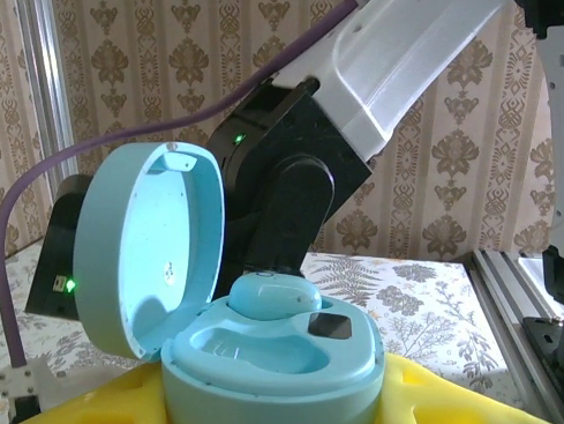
Q: Tell me: the surface at (264, 134) or the surface at (467, 139), which is nearer the camera?
A: The surface at (264, 134).
Q: What is the true 3D distance from the surface at (243, 386) to the surface at (69, 13)? I need it in inches.
A: 33.0 inches.
Q: Camera-to-surface at (243, 386) range? I need it in inches.
A: 2.5 inches.
Q: Say which is nearer to the lens: the surface at (95, 297) or the surface at (69, 13).
A: The surface at (95, 297).
Q: distance camera the surface at (15, 244)
I need it in inches.
A: 29.0 inches.
Q: Estimate depth: the surface at (46, 192). I need it in inches.
A: 31.7 inches.
Q: Now find how far the surface at (95, 297) is from the surface at (264, 134). I need it in inches.
A: 6.0 inches.
Q: Based on this photo, what's the distance between the surface at (46, 192) and the surface at (15, 244)? I need it in inches.
A: 4.5 inches.
